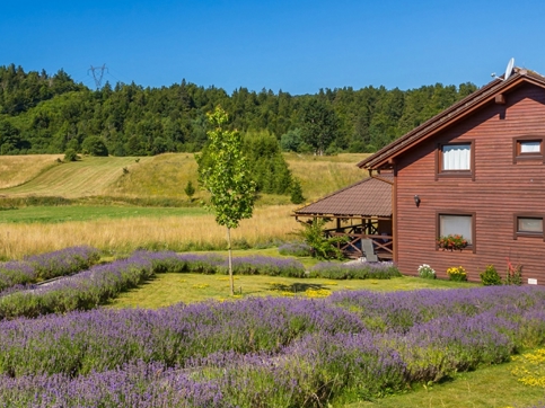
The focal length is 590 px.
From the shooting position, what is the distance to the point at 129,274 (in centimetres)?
1754

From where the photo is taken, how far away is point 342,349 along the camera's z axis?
8.19 meters

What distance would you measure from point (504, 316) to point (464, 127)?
1187cm

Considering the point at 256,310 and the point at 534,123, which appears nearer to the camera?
the point at 256,310

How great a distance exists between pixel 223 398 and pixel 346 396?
2.32 m

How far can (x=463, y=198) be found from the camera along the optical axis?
75.3 feet

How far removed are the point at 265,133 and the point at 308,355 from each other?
57822mm

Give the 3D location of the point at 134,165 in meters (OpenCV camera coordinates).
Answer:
(-18.52, -5.10, 75.60)

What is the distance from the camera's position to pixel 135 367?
663cm

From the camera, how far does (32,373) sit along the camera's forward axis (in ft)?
21.2

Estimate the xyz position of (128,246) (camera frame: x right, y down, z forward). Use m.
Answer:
(-6.60, 1.93, 25.80)

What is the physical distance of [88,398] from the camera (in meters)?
5.10

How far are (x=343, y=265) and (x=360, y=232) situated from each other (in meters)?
6.25

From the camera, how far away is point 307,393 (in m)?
7.19

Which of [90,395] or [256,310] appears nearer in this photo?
[90,395]

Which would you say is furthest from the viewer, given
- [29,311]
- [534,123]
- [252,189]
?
[534,123]

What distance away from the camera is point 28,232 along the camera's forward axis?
2426cm

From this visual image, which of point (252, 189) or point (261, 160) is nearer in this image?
point (252, 189)

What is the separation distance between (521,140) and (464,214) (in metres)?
3.13

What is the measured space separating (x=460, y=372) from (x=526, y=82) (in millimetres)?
14592

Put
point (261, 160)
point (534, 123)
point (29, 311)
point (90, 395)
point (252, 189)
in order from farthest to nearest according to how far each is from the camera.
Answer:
1. point (261, 160)
2. point (534, 123)
3. point (252, 189)
4. point (29, 311)
5. point (90, 395)

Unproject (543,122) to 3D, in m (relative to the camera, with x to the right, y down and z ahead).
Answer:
(8.48, -2.76, 21.50)

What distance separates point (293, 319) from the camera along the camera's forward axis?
10.1 meters
